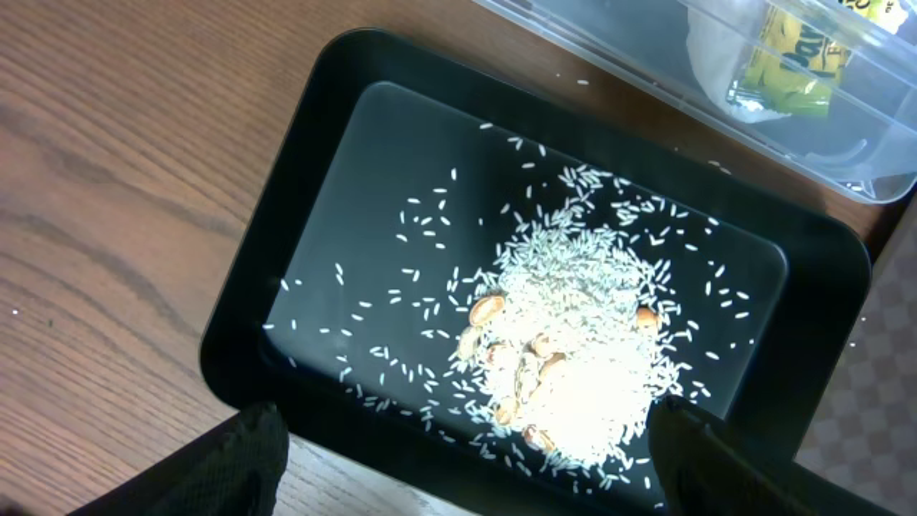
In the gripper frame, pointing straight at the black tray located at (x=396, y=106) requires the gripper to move up.
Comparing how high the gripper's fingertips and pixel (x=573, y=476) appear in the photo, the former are higher.
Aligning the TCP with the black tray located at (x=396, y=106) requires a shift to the left.
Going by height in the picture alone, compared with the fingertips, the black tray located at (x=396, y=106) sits higher.
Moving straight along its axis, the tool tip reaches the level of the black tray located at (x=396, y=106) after 18.9 centimetres.
